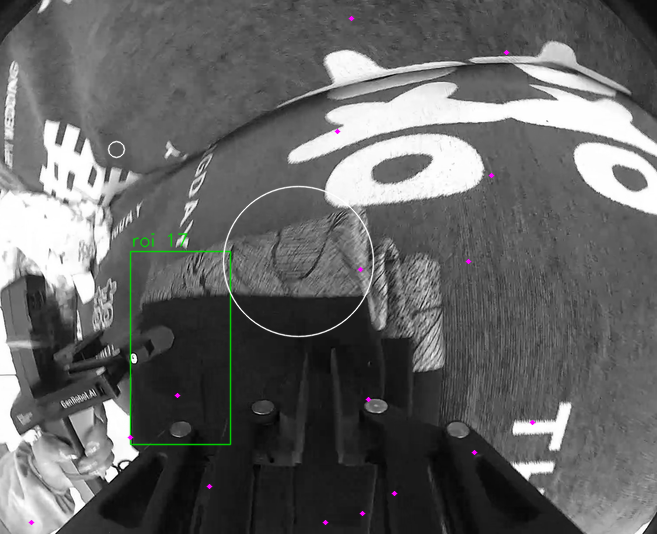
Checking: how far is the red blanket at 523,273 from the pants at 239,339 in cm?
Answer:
It comes to 17.5cm.
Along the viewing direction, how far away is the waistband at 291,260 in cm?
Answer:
Maybe 12.2cm.
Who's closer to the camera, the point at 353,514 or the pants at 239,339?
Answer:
The point at 353,514, I think.
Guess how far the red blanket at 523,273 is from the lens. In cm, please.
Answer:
About 13.1cm from the camera.
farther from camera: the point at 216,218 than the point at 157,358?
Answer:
Yep
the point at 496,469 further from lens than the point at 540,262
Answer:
Nope
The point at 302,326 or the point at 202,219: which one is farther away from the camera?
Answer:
The point at 202,219 is further.
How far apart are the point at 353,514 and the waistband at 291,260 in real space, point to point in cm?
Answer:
Roughly 13.0cm in a straight line.
